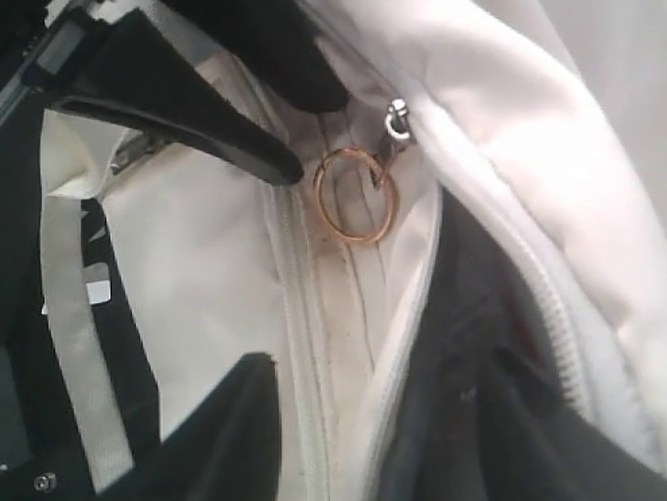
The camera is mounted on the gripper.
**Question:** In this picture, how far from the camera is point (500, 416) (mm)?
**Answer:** 99 millimetres

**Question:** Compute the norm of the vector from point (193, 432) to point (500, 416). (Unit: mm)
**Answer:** 44 millimetres

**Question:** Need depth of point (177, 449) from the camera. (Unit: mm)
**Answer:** 88 millimetres

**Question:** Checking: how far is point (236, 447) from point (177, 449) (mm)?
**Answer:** 8 millimetres

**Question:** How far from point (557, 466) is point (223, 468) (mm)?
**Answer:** 41 millimetres

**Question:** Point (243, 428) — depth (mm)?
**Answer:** 95 millimetres

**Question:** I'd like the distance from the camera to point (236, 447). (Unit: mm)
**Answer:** 92 millimetres

